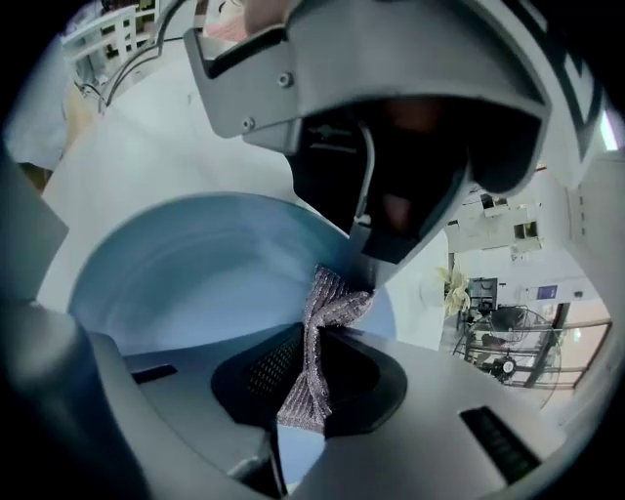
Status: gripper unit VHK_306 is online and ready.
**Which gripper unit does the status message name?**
VHK_306

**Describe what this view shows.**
A fisheye view looks past grey gripper parts, which are holding a twisted, speckled piece of fabric. Behind it is a large, rounded light blue surface on something white. A room with a fan and some yellowish leaves is visible on the right.

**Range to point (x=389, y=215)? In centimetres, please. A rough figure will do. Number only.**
7

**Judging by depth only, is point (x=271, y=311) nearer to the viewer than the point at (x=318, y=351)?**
no

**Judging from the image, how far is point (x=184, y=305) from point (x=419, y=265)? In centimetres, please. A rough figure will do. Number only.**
32

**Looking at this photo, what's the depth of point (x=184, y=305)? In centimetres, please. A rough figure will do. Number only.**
8

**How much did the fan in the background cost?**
The photo can't tell.

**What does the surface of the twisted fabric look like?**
It has a speckled, knit-like texture in greyish purple with light flecks.

